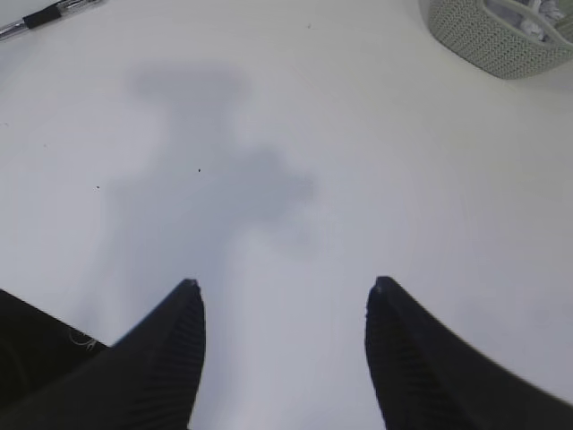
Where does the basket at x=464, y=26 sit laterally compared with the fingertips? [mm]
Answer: It comes to 173 mm to the right.
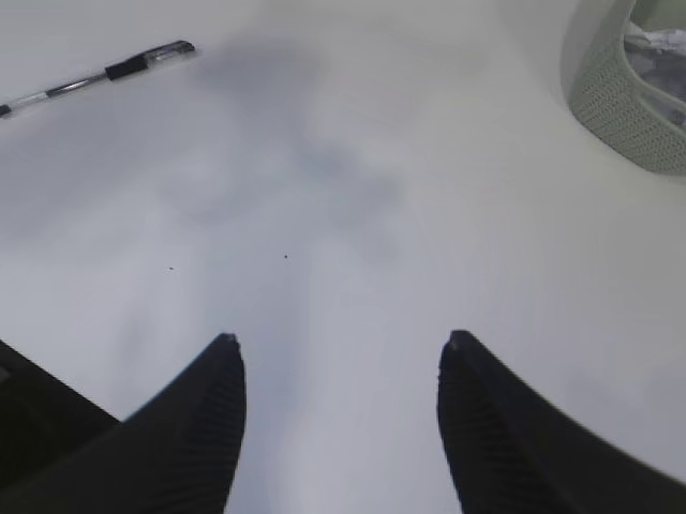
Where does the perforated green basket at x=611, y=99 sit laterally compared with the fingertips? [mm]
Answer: It comes to 211 mm to the right.
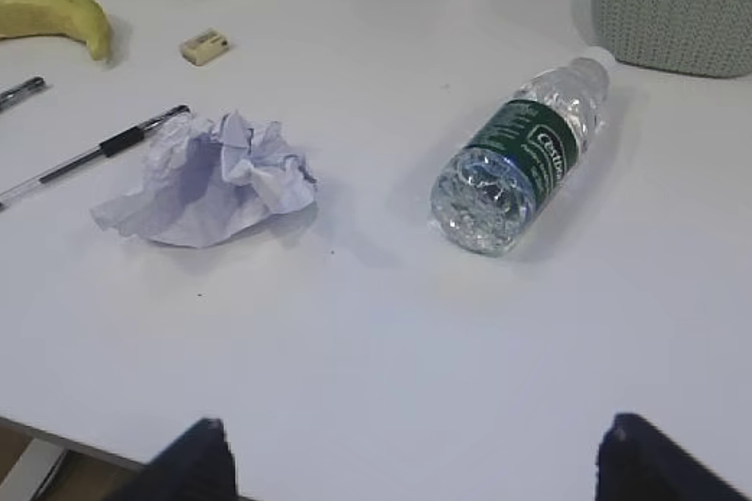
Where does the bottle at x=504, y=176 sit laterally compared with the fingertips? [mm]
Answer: It comes to 57 mm to the right.
